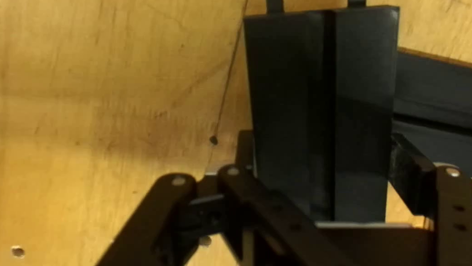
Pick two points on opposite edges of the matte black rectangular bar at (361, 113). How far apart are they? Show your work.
Physical size ~ 2.5 cm
Edges: (336, 113), (392, 113)
Apparent size = 392 - 336 = 56 px
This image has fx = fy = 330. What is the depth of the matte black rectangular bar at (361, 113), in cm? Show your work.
Depth = focal length * physical size / apparent size = 330 * 2.5 / 56 = 14.7 cm
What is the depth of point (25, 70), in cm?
19.7
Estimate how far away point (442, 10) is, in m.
0.189
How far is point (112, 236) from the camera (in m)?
0.234
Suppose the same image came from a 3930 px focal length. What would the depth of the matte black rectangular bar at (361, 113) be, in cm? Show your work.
Depth = focal length * physical size / apparent size = 3930 * 2.5 / 56 = 175.4 cm
